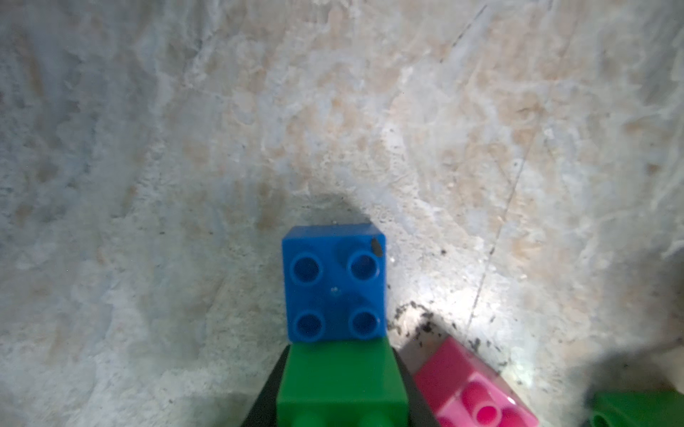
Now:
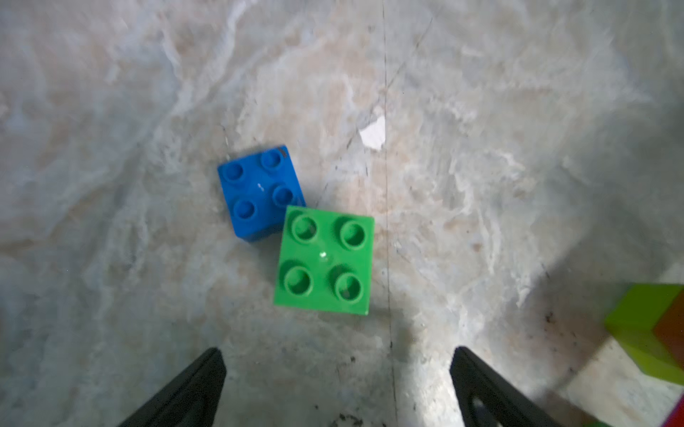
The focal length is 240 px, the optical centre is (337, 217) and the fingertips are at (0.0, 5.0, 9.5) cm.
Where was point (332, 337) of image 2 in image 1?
[427, 221]
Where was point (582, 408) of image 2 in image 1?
[666, 376]
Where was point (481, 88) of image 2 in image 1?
out of view
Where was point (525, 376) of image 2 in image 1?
[626, 329]
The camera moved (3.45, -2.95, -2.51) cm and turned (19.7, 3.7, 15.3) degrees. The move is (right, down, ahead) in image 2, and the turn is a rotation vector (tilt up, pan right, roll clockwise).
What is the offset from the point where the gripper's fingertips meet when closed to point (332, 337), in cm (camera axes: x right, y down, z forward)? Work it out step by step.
In image 1: (427, 221)
Lens distortion: small
With the camera's turn undone = (427, 221) rotated by (-19.7, -3.7, -15.3) degrees = (423, 282)
Parallax in x = 423 - 332 = 91 px
Pixels from centre = 423 - 337 = 86 px
Depth = (focal length * move right - pixels from centre * move ahead) / parallax = (240 * 3.45 - 86 * (-2.51)) / 91 = (828 - (-215.86)) / 91 = 1043.86 / 91 = 11.5 cm
Right of the camera ≈ -0.2 cm
Down from the camera ≈ 5.3 cm
From the fingertips = (right, down, depth) - fingertips = (-0.2, 5.3, 11.5) - (0.0, 5.0, 9.5) = (-0.2, 0.3, 2.0) cm
Between the fingers? no
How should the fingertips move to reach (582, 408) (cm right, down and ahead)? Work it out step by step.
In image 1: (666, 376)
Lens distortion: small
With the camera's turn undone = (666, 376) rotated by (-19.7, -3.7, -15.3) degrees = (744, 383)
Parallax in x = 744 - 582 = 162 px
Pixels from centre = 744 - 337 = 407 px
Depth = (focal length * move right - pixels from centre * move ahead) / parallax = (240 * 3.45 - 407 * (-2.51)) / 162 = (828 - (-1021.57)) / 162 = 1849.57 / 162 = 11.4 cm
Right of the camera ≈ 11.7 cm
Down from the camera ≈ 8.5 cm
From the fingertips = (right, down, depth) - fingertips = (11.7, 8.5, 11.4) - (0.0, 5.0, 9.5) = (11.7, 3.5, 1.9) cm
Between the fingers? no
